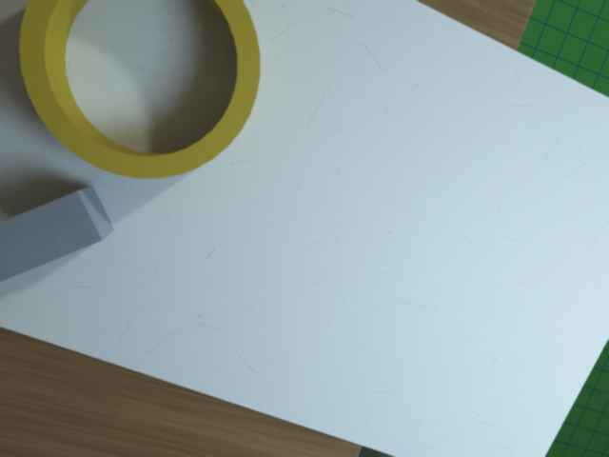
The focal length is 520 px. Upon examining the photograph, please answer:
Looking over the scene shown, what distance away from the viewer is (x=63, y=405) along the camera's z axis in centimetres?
26.1

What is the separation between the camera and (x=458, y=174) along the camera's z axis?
0.847 feet

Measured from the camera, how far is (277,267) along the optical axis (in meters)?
0.26

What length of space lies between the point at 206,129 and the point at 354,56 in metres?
0.08

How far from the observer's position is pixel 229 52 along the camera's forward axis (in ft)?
0.77

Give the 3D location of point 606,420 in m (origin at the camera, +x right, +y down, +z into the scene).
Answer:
(0.818, 0.519, 1.407)

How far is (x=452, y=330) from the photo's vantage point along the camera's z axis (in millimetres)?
275

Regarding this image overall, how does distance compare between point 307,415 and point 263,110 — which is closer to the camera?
point 263,110

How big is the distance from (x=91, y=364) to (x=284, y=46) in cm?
18.0

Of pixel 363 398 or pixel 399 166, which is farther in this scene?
pixel 363 398

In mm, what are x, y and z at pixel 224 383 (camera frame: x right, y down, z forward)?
(-41, 79, 267)

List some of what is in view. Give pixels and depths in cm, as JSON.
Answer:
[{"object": "block", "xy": [51, 231], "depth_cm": 22.1}]

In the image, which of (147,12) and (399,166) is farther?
(399,166)

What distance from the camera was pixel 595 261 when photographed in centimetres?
27.5

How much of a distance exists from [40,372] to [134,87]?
0.15 m

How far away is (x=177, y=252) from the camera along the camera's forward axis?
0.824 ft

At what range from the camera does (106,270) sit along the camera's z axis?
0.25m

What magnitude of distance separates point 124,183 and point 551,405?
257 millimetres
